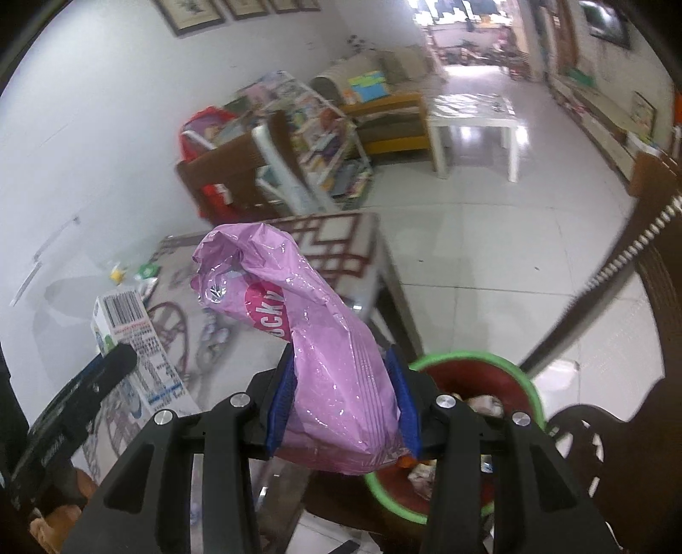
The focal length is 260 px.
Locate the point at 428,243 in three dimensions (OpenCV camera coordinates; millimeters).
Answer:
(456, -235, 1306)

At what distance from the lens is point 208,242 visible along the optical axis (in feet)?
0.395

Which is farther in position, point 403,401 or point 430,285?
point 430,285

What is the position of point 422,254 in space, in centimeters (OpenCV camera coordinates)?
(41.3, -17.3, 128.3)

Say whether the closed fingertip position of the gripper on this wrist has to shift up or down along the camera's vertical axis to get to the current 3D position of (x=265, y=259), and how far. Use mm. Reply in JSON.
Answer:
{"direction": "up", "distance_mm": 50}

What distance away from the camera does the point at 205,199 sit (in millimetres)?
663

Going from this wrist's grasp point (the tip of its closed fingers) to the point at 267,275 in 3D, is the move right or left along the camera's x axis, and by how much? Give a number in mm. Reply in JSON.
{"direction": "left", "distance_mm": 34}

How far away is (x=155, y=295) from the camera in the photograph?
2.057 ft

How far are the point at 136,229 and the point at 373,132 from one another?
1.579 m

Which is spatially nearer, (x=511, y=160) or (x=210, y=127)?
(x=210, y=127)

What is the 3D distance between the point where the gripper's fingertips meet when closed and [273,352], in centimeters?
24.8

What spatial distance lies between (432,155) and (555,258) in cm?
101.8

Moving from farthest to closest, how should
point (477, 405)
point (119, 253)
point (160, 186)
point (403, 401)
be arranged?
1. point (160, 186)
2. point (119, 253)
3. point (477, 405)
4. point (403, 401)

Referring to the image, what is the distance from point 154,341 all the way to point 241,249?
0.101 m

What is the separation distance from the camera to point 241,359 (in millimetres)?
367

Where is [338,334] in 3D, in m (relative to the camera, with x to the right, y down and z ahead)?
(-0.001, 0.017, 0.097)

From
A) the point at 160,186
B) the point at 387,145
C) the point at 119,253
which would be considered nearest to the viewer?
the point at 119,253

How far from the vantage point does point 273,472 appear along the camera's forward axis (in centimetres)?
25.0

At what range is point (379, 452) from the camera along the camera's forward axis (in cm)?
8.4

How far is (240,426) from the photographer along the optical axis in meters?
0.067

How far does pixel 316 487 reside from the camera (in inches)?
10.85

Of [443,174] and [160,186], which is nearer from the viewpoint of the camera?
[160,186]

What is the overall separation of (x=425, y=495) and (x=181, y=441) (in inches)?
15.65

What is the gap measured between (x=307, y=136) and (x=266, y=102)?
32.7 cm

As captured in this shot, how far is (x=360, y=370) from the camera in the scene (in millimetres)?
89

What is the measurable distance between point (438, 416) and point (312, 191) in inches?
20.14

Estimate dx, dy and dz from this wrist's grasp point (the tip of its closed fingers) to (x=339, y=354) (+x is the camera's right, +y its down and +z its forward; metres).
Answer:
(-0.002, -0.012, -0.036)
